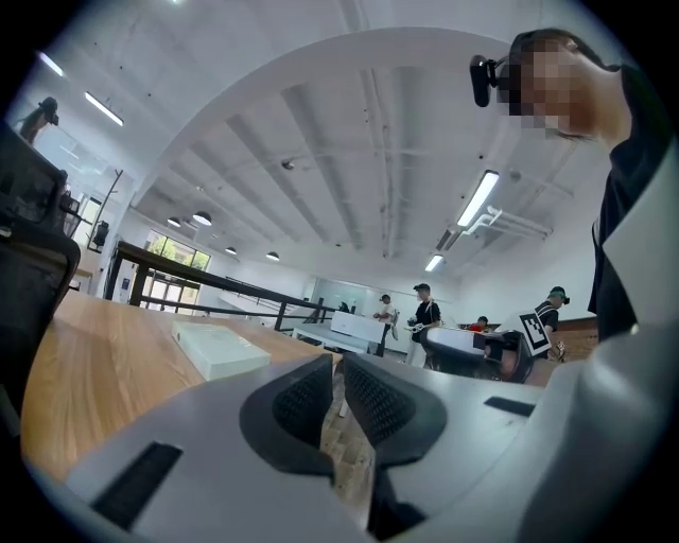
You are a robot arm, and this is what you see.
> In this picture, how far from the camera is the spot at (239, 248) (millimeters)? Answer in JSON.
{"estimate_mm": 7982}
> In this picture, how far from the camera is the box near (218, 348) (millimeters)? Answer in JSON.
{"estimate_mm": 417}
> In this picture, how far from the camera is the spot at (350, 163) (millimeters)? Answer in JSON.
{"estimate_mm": 2797}
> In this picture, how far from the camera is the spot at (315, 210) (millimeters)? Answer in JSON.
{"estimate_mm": 4919}
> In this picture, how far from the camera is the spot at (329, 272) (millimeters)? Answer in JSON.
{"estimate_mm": 6741}
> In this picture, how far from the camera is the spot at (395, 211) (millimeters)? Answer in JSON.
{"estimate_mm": 3409}
